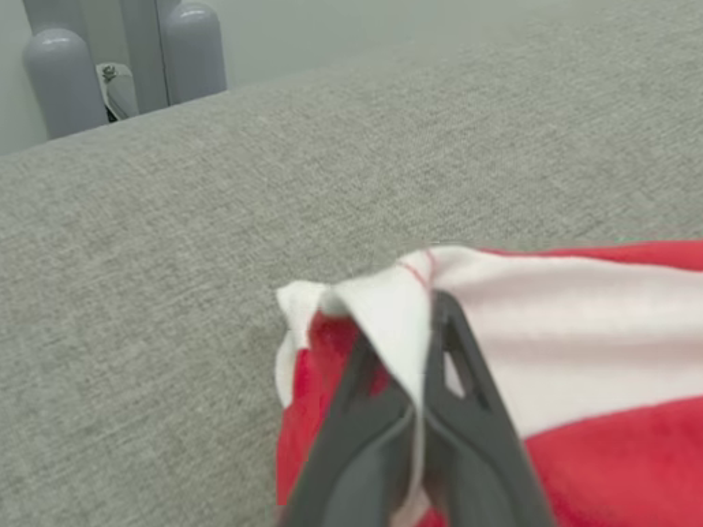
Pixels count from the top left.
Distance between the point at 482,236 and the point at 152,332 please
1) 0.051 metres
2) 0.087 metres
2
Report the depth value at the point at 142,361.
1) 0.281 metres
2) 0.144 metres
2
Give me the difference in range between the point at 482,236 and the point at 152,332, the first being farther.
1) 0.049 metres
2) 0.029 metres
2
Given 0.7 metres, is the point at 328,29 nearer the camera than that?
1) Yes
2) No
1
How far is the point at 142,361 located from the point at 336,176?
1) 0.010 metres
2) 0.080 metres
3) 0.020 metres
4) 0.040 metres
2
